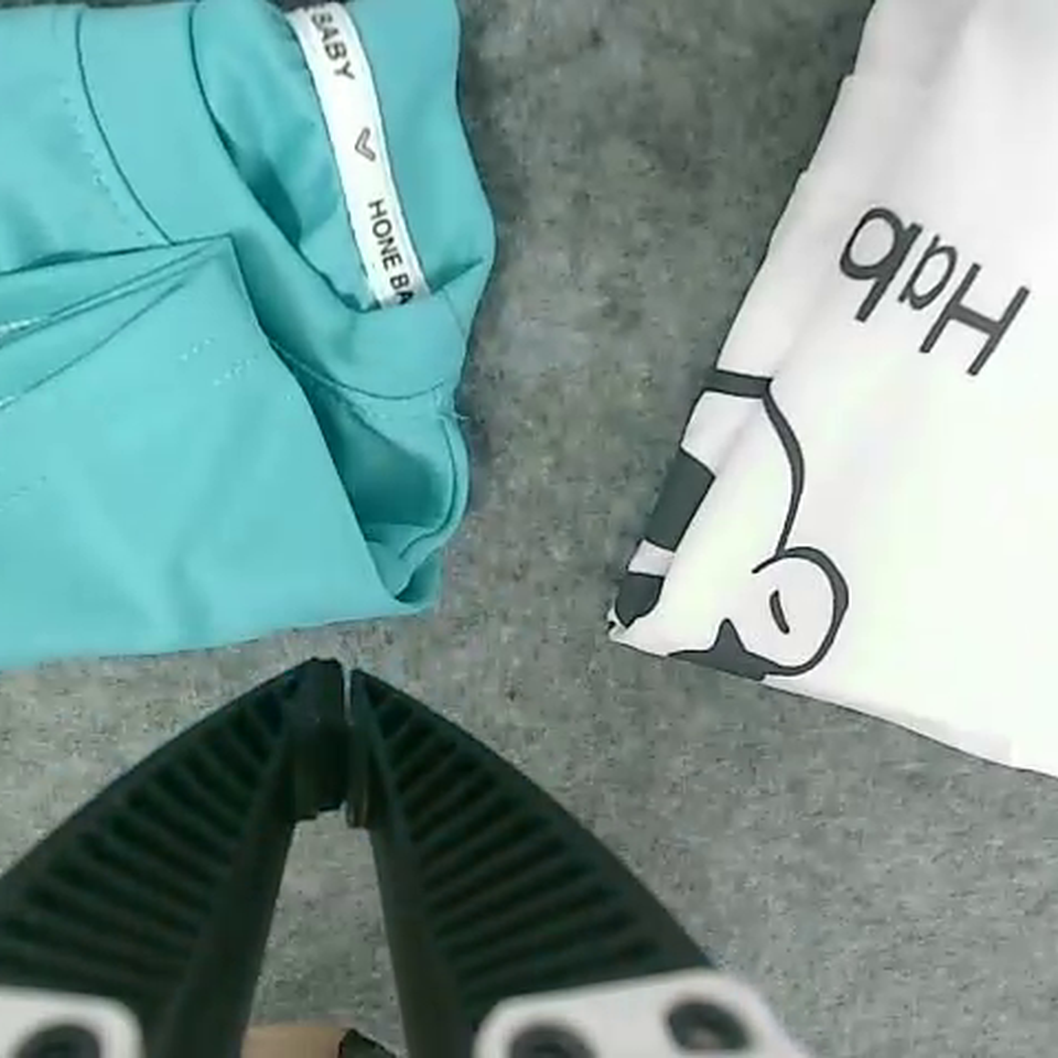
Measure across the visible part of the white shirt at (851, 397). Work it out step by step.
Actual size ≈ 13.1 cm
Opposite edges: (851, 73), (851, 708)
Apparent size = 708 − 73 = 635 px
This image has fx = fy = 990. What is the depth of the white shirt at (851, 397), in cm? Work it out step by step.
Distance from the camera = focal length × actual size / apparent size = 990 × 13.1 / 635 = 20.4 cm
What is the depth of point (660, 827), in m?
0.255
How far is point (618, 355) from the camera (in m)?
0.211
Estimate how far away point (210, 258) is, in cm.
18.4
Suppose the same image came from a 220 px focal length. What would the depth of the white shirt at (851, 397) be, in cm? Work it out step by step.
Distance from the camera = focal length × actual size / apparent size = 220 × 13.1 / 635 = 4.5 cm
